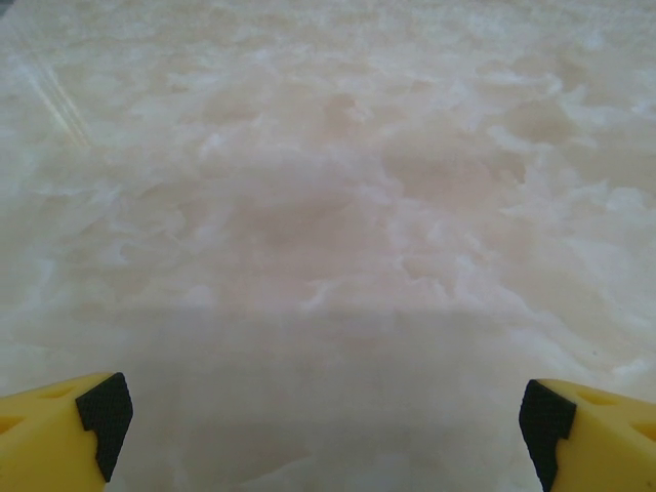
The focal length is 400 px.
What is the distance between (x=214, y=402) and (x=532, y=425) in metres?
0.100

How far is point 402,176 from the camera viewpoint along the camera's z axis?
0.651 ft

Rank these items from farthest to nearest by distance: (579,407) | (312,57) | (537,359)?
(312,57), (537,359), (579,407)

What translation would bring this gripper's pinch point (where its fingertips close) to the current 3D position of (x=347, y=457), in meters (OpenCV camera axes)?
(0.008, 0.034, 0.037)

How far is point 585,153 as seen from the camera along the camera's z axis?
206mm

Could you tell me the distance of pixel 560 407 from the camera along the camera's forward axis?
0.080 metres

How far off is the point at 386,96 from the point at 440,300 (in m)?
0.130

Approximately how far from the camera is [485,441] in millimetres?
133

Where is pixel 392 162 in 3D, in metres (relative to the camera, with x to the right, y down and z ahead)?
(0.036, -0.044, 0.203)

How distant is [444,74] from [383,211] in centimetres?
11.5

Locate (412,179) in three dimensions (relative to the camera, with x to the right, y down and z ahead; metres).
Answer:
(0.045, -0.034, 0.197)

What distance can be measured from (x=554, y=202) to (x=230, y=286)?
153mm

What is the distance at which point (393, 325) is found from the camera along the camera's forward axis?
0.156 metres

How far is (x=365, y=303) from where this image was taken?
161mm

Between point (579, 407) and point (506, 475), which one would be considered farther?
point (506, 475)

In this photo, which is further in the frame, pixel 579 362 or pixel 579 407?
pixel 579 362

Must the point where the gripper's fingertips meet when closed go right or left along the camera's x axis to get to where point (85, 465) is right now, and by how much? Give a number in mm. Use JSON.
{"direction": "left", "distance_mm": 48}

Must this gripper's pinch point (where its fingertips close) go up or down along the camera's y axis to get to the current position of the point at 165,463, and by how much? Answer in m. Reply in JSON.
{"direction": "down", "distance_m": 0.035}

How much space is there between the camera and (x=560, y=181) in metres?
0.195

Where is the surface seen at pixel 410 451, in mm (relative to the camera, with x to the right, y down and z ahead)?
(29, 66, 131)

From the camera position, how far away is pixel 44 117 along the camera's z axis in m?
0.227

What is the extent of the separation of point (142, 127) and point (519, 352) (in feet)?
0.702

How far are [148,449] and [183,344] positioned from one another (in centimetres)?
3.7

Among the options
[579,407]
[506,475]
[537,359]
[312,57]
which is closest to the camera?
[579,407]

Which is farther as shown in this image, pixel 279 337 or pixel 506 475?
pixel 279 337

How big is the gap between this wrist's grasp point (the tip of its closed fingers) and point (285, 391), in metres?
0.053

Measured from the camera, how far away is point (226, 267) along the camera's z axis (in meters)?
0.171
